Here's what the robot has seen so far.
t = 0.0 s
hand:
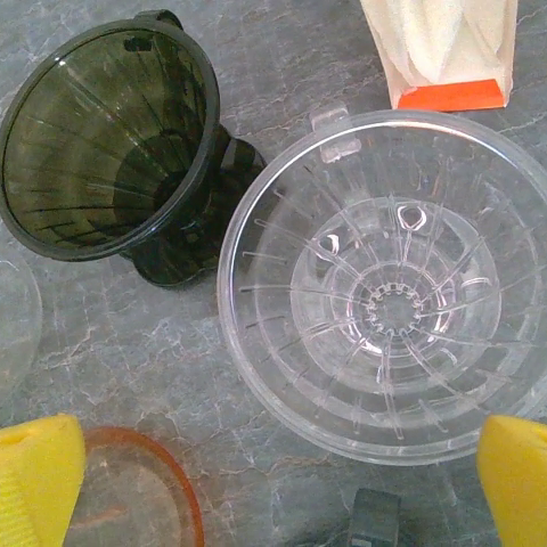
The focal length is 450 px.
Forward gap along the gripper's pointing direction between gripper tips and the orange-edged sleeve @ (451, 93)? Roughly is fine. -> 17 cm
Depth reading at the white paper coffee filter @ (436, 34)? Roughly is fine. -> 18 cm
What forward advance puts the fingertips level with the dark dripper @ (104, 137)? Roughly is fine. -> 15 cm
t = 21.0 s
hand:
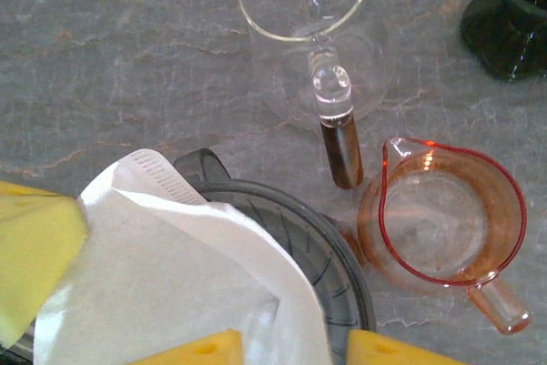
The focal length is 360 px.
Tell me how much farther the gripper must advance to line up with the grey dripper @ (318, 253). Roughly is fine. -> 4 cm
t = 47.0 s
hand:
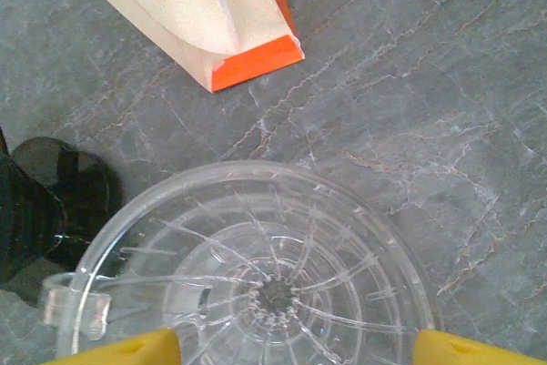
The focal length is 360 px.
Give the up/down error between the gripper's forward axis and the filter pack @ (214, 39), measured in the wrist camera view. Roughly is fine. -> 7 cm up
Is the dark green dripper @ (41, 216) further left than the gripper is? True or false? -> true
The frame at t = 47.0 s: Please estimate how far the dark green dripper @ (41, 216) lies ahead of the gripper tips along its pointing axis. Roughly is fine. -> 8 cm
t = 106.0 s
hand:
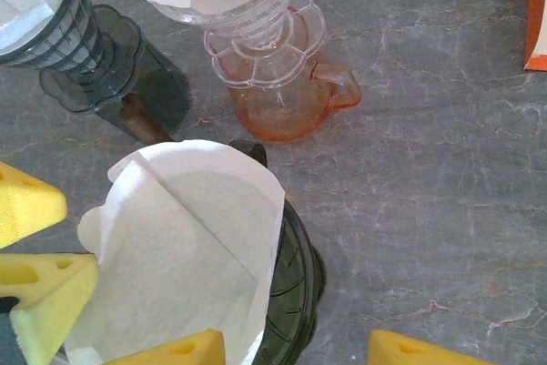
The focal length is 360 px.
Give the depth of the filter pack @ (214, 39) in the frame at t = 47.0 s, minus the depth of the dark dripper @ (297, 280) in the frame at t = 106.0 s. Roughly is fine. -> 3 cm
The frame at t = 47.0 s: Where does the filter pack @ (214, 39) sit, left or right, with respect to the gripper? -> left
